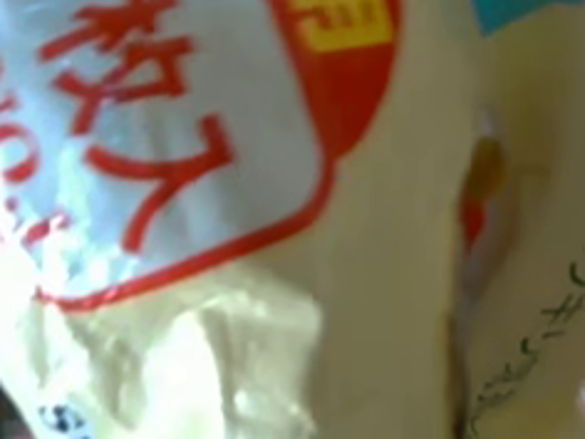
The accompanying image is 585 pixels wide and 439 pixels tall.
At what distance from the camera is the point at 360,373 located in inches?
2.68

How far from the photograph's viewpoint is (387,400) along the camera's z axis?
6.9 cm

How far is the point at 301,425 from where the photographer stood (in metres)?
0.067

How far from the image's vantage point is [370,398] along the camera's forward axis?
6.8 centimetres

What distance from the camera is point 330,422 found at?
6.7 centimetres
